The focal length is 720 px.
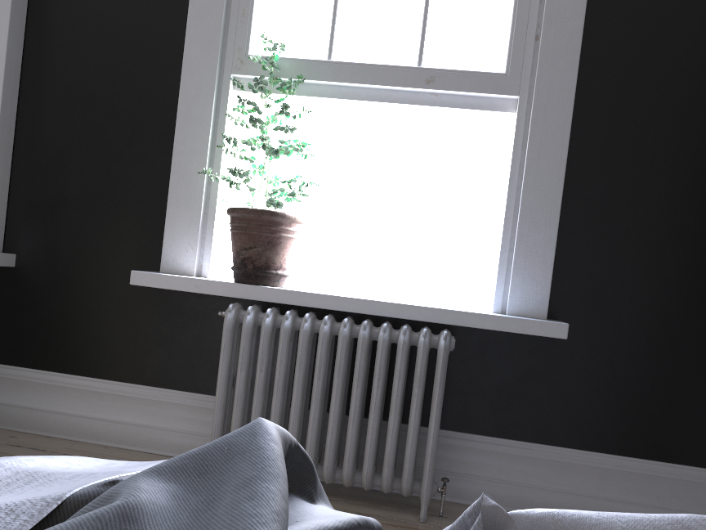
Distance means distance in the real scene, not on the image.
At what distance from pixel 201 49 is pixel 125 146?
2.10 feet

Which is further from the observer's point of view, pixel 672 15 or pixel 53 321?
pixel 53 321

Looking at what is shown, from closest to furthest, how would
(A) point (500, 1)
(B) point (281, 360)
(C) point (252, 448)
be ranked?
(C) point (252, 448) → (B) point (281, 360) → (A) point (500, 1)

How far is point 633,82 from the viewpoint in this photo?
3365 millimetres

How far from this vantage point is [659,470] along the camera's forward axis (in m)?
3.28

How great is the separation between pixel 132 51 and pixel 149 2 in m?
0.26

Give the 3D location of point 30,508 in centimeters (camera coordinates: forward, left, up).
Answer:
(76, 34, -26)

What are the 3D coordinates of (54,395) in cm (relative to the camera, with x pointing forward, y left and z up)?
(370, 155, -67)

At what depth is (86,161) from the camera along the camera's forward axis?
3.73 m

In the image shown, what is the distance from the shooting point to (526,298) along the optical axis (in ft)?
10.7

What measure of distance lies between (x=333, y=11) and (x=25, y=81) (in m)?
1.66

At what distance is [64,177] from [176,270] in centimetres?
84

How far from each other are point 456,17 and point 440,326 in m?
1.44

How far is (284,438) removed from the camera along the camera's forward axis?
0.92 metres

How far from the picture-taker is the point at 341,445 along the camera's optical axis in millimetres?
3315

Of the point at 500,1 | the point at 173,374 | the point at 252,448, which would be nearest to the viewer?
the point at 252,448

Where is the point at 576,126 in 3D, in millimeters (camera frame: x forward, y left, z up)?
(3395, -1032, 638)

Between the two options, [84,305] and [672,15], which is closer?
[672,15]

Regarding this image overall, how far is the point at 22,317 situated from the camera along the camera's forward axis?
3760 millimetres

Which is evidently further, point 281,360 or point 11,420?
point 11,420

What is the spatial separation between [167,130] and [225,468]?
313 cm

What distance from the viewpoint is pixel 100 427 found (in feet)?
11.9

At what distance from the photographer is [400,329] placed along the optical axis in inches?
125
